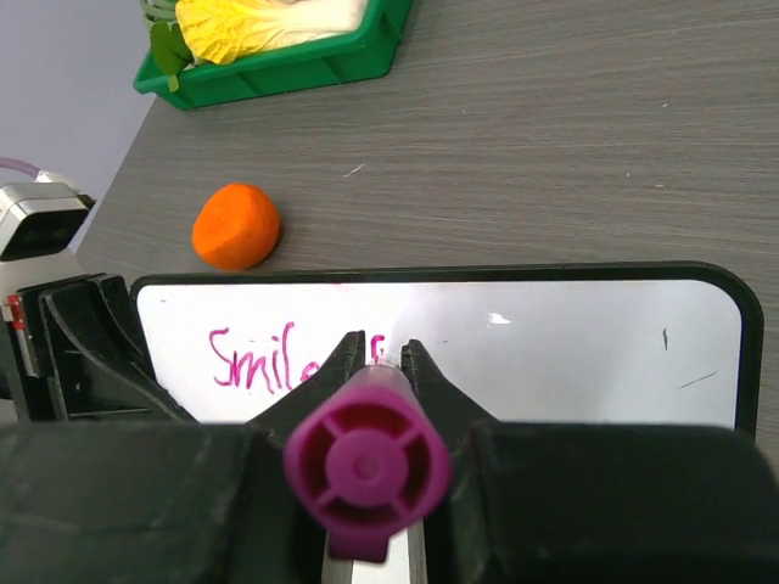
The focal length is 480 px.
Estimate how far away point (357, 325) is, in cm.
21.3
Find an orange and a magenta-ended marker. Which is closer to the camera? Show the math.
Orange: pixel (236, 230), depth ≈ 41.1 cm
Magenta-ended marker: pixel (366, 459), depth ≈ 4.7 cm
Depths: 4.7 < 41.1
Closer to the camera: magenta-ended marker
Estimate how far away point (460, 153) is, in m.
0.391
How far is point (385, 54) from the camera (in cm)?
45.1
